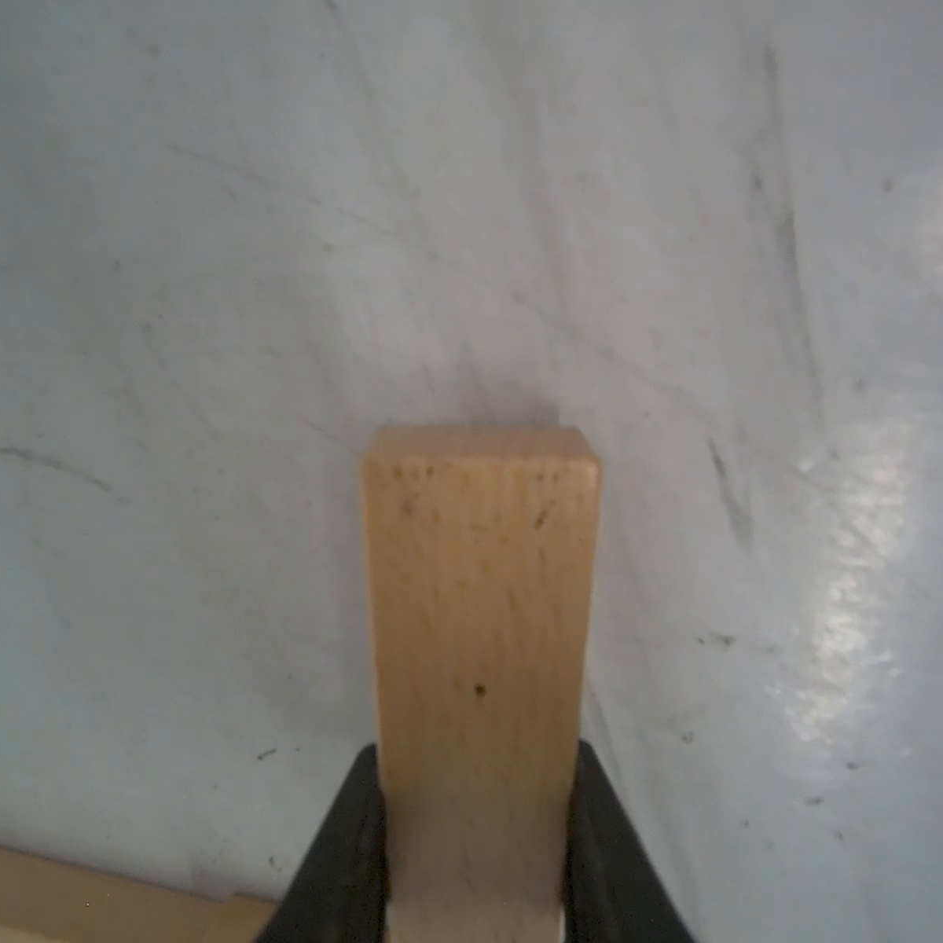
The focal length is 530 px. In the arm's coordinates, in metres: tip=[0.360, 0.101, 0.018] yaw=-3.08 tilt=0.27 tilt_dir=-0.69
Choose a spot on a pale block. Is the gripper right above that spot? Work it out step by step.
Pale block: pixel (482, 588)
Where the gripper would land: (480, 772)
Gap right in the image ≈ 0.004 m
Gap up in the image ≈ 0.043 m
Image right, in the arm's axes = (cos(yaw), sin(yaw)) = (cos(-3.08), sin(-3.08)) = (-0.998, -0.062)
Image up, in the arm's axes = (-sin(yaw), cos(yaw)) = (0.062, -0.998)
Move = gap right * image right + gap up * image up = 0.004 * (-0.998, -0.062) + 0.043 * (0.062, -0.998) = (-0.001, -0.043) m
Target = tip + move = (0.360, 0.101) + (-0.001, -0.043) = (0.359, 0.058) m
Distance to move = sqrt((-0.001)^2 + (-0.043)^2) = 0.043 m
Lined up (within 0.02 m)? 0.043 >= 0.02, so no
